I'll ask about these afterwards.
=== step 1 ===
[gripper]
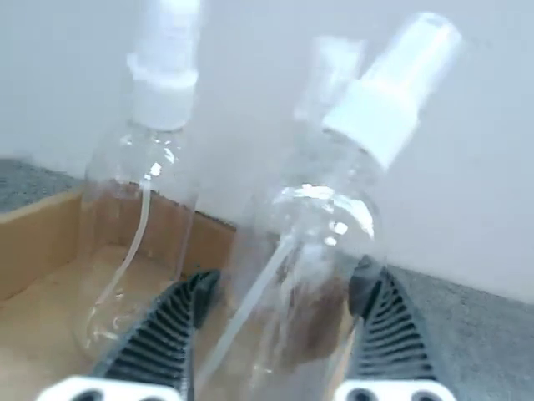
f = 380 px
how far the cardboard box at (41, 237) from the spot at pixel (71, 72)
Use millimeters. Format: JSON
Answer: {"value_mm": 129}
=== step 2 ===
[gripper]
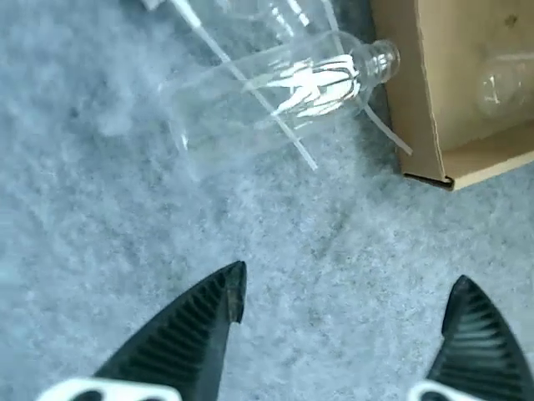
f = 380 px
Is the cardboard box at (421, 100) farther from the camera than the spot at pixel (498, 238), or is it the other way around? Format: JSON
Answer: {"value": "spot at pixel (498, 238)"}
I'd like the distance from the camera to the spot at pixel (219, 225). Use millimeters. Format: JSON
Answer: {"value_mm": 196}
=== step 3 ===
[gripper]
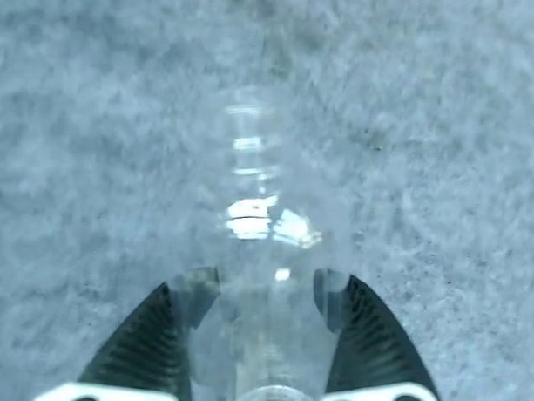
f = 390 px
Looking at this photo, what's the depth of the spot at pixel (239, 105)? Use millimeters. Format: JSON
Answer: {"value_mm": 133}
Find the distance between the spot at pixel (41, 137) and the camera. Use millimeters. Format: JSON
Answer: {"value_mm": 133}
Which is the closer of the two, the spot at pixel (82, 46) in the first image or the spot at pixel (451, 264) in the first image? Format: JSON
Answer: {"value": "spot at pixel (82, 46) in the first image"}
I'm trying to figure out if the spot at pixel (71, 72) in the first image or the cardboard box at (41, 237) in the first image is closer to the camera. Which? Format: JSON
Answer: {"value": "cardboard box at (41, 237) in the first image"}
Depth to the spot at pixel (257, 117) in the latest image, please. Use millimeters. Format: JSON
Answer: {"value_mm": 130}
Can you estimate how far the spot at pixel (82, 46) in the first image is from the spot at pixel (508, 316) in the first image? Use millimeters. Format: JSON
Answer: {"value_mm": 353}
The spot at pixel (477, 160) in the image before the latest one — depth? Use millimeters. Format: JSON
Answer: {"value_mm": 199}
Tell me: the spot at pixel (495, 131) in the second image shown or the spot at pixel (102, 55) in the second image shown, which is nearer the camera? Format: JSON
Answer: {"value": "spot at pixel (102, 55) in the second image shown"}
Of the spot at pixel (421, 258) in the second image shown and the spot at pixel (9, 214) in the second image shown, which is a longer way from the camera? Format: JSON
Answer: {"value": "spot at pixel (421, 258) in the second image shown"}
